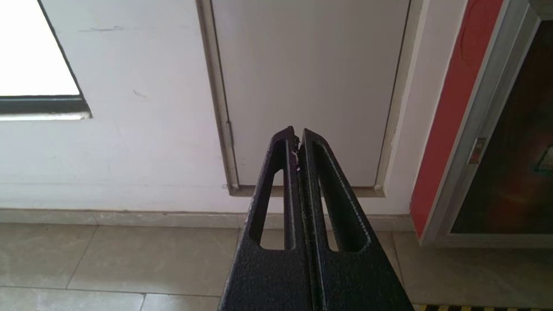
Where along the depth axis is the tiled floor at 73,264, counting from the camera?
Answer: From the lens, the tiled floor at 73,264 is about 136.8 centimetres away.
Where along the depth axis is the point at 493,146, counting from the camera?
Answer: From the lens, the point at 493,146 is about 92.3 centimetres away.
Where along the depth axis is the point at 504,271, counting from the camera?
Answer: From the lens, the point at 504,271 is about 127.3 centimetres away.
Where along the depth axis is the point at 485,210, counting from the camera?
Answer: From the lens, the point at 485,210 is about 107.6 centimetres away.
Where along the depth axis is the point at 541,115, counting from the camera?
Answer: From the lens, the point at 541,115 is about 85.7 centimetres away.
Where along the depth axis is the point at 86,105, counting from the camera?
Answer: From the lens, the point at 86,105 is about 113.1 centimetres away.
